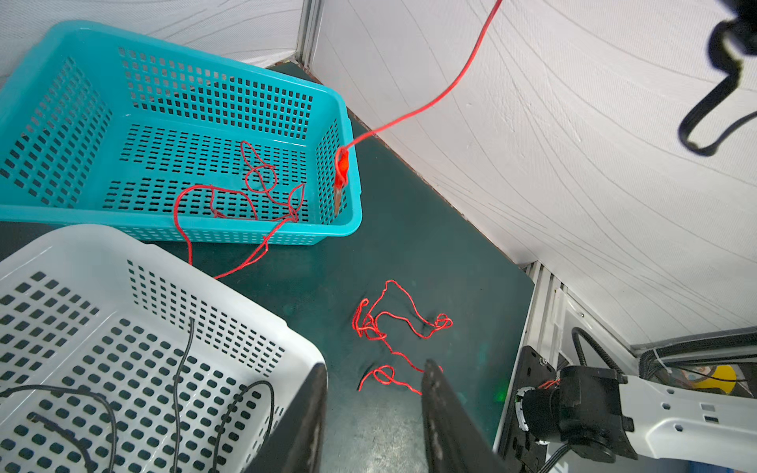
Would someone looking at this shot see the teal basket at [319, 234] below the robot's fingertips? No.
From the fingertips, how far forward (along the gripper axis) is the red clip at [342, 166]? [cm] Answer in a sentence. In the gripper's forward direction, the gap from the tips to the red clip at [342, 166] measures 31.0 cm.
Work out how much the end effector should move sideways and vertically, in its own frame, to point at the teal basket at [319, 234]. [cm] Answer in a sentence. It's 6.5 cm left and 5.9 cm down in the gripper's frame.
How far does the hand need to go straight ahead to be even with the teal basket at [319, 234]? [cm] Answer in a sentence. To be level with the teal basket at [319, 234], the gripper must still advance 21.4 cm.
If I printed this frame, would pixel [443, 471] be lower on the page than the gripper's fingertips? Yes.
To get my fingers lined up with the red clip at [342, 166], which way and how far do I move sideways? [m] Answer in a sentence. The horizontal offset in the image from the tool tip to the red clip at [342, 166] is 0.045 m left.
